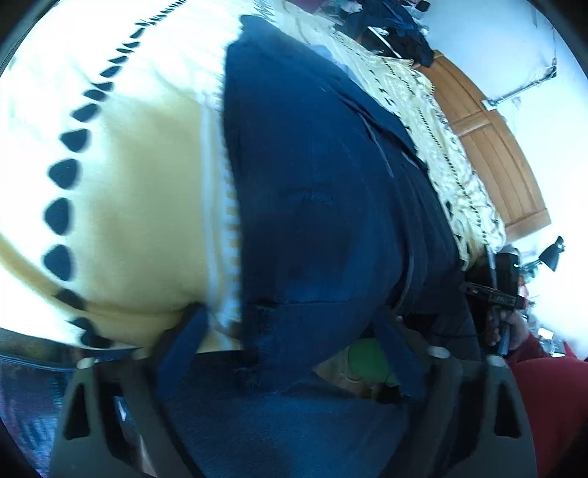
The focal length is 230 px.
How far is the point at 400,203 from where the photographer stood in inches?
10.83

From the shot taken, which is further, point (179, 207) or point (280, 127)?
point (280, 127)

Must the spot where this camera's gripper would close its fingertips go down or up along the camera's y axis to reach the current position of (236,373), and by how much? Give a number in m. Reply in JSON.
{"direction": "down", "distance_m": 0.034}

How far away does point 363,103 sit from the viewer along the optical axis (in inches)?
13.95

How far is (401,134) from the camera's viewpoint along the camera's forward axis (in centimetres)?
47.7

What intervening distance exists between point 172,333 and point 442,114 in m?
1.459

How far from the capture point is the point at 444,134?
819 millimetres

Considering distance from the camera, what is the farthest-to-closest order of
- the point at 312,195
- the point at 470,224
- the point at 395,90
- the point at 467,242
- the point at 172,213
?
the point at 395,90, the point at 470,224, the point at 467,242, the point at 312,195, the point at 172,213

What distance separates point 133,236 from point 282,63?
0.288 metres

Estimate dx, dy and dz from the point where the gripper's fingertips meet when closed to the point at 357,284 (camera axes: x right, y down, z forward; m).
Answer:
(0.054, -0.002, 0.043)

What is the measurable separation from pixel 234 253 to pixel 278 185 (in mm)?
58

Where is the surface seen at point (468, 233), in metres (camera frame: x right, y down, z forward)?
(0.556, -0.034, 0.546)

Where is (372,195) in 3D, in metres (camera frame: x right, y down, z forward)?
(0.088, -0.053, 0.230)

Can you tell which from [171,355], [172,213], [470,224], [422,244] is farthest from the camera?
[470,224]

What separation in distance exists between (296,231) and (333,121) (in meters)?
0.180

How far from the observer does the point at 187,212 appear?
97mm

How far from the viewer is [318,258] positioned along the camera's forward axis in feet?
0.488

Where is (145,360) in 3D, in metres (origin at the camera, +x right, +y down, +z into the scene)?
(-0.050, 0.041, 0.059)

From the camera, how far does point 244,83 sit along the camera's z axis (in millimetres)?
162

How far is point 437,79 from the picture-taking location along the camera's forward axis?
39.45 inches

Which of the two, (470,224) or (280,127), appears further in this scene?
(470,224)

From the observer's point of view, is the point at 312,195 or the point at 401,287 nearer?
the point at 312,195

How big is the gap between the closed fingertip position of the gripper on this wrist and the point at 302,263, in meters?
0.025

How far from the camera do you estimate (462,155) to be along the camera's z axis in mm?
830

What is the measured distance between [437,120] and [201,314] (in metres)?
1.289

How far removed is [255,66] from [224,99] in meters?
0.096

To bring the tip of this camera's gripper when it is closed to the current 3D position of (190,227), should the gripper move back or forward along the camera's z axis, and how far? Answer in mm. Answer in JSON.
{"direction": "back", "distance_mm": 34}
